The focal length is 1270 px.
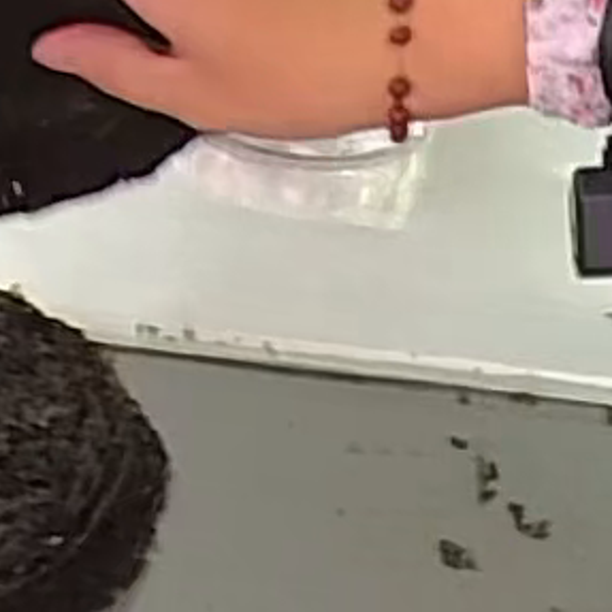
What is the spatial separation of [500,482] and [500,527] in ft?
0.09

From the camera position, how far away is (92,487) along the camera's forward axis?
56.0 centimetres

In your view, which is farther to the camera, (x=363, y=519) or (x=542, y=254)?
(x=542, y=254)

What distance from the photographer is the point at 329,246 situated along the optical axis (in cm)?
71.9

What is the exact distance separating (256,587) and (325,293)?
21.6 centimetres

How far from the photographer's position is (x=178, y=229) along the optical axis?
71.0 cm

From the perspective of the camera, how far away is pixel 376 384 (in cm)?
68.6

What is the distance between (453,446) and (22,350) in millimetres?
223

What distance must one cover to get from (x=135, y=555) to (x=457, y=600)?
5.81 inches

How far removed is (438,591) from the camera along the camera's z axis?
22.87 inches

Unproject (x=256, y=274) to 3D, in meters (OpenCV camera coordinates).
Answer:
(-0.028, -0.018, 0.728)

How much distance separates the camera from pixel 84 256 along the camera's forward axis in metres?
0.71

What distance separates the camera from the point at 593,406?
68.3 cm

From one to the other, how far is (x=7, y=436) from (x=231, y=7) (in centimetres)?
28.7

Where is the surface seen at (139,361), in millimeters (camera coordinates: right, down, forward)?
(-89, 30, 679)

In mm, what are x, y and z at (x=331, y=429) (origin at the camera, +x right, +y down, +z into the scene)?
(13, 64, 658)

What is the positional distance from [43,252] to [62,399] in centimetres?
13.9

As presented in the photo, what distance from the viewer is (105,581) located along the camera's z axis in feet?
1.82

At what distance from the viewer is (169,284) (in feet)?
2.39
